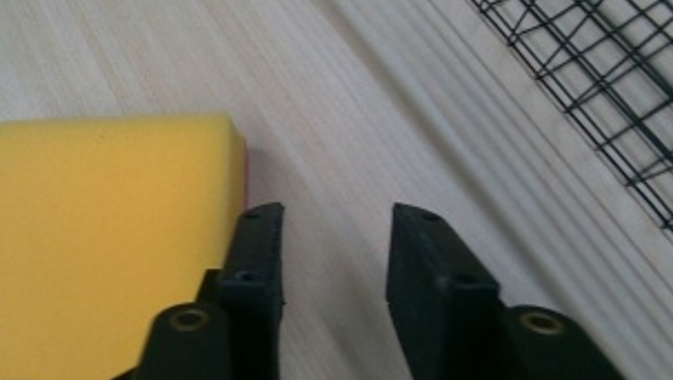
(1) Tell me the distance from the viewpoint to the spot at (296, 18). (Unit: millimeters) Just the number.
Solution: 155
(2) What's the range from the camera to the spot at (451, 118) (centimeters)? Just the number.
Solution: 15
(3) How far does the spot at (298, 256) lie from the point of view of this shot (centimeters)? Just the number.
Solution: 14
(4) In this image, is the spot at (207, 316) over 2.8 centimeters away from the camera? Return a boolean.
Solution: True
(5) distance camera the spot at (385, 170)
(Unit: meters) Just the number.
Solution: 0.14
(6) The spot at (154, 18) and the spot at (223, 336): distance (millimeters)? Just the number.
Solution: 128
